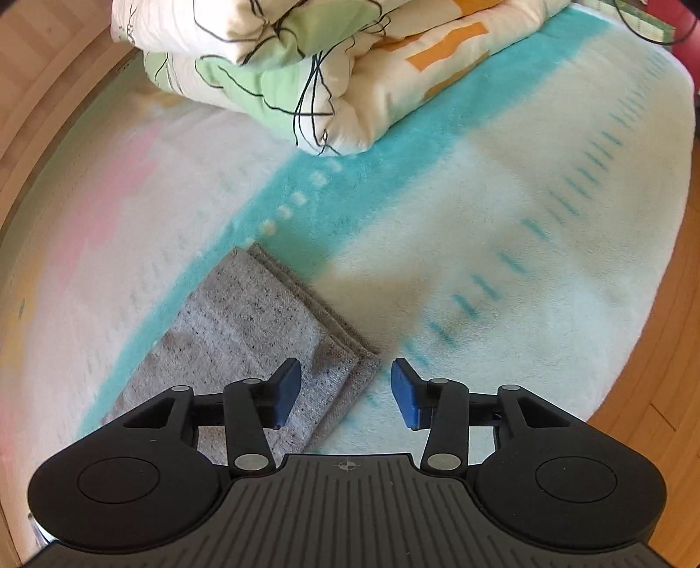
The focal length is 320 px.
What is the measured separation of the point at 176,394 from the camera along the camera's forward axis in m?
0.084

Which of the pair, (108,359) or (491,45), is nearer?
(491,45)

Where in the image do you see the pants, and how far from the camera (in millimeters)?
[245,315], 223 millimeters

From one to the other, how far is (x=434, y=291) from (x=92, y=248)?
0.430 metres

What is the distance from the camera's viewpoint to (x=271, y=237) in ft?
0.802

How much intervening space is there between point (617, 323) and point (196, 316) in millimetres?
290

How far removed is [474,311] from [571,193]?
0.114 meters

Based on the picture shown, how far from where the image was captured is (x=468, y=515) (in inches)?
1.73

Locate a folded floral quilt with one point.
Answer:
[306, 65]

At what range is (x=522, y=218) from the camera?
192 mm

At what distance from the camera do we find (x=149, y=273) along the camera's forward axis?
281 mm

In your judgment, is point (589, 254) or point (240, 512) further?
point (589, 254)

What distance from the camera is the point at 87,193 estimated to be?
1.410ft

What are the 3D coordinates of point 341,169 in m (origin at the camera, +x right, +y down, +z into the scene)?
(-0.006, -0.097, 0.245)

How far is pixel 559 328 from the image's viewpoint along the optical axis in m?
0.165

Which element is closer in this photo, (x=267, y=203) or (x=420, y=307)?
(x=420, y=307)

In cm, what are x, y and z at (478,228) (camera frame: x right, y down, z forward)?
(8.2, -4.3, 19.9)

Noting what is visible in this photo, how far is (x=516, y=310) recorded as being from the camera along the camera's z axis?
0.177 metres

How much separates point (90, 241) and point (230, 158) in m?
0.258
